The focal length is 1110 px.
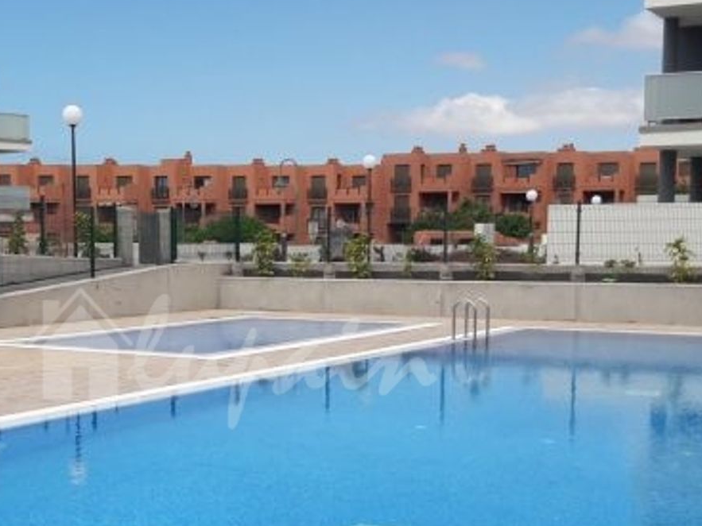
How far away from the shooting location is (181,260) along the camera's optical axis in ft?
91.2

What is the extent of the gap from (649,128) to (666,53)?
10.1 ft

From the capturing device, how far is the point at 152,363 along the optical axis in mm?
15443

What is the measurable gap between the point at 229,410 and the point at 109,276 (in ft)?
38.2

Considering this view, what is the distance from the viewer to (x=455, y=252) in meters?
49.8

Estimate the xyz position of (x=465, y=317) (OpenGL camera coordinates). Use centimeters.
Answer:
(204, -100, -2028)

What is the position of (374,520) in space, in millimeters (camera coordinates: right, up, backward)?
(166, -1859, -7928)

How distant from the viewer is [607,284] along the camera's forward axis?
75.5ft

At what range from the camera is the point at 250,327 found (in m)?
22.1

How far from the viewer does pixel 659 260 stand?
25244 mm

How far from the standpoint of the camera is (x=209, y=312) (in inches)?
1006

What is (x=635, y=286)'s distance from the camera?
74.4 feet

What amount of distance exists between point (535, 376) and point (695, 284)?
8.56 metres

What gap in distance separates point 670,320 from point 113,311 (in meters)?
11.3

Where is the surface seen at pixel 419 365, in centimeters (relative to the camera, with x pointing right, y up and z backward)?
(100, -152, -1645)

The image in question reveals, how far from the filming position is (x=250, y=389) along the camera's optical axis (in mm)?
13718
